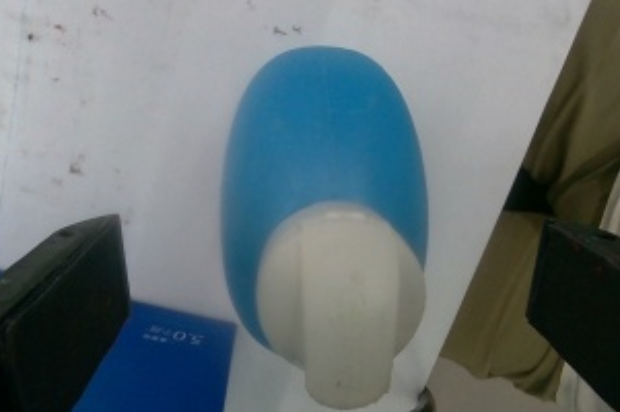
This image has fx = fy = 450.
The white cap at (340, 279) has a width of 0.031 m.
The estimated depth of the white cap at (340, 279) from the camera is 0.077 m.
